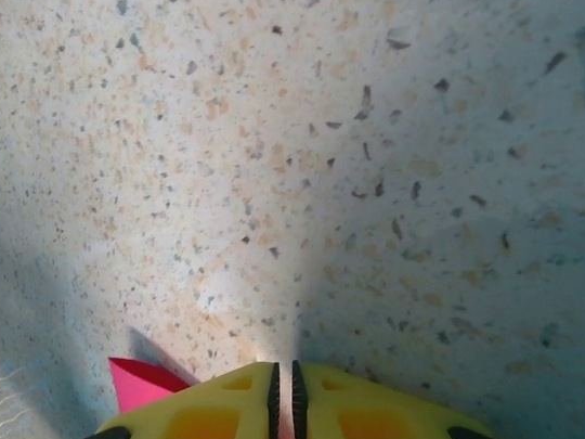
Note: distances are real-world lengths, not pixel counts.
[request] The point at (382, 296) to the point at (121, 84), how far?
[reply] Somewhere around 8.8 centimeters.
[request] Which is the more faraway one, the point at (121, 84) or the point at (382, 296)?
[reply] The point at (121, 84) lies farther out.
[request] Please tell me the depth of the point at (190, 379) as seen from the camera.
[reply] Its depth is about 12.8 centimeters.
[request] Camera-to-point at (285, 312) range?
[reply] Close to 9.4 centimeters.
